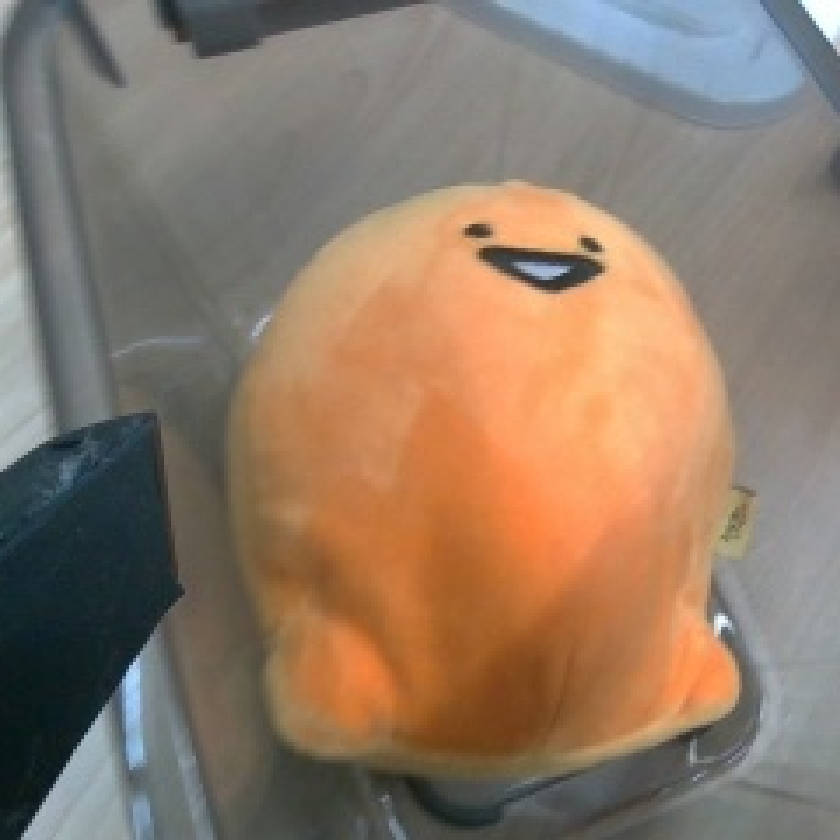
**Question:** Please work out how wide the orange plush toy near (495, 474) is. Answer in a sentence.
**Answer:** In reality, the orange plush toy near (495, 474) is 0.115 m wide.

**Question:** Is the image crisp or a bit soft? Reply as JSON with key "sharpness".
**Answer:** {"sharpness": "a bit soft"}

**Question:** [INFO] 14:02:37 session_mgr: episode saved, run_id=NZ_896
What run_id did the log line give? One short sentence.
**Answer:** The run_id in the log is NZ_896.

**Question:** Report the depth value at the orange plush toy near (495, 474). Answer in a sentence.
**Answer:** The camera depth at the orange plush toy near (495, 474) is 0.144 m.

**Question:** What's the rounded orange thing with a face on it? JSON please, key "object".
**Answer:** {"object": "plush toy"}

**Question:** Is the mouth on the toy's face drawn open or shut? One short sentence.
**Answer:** The toy's mouth is drawn open.

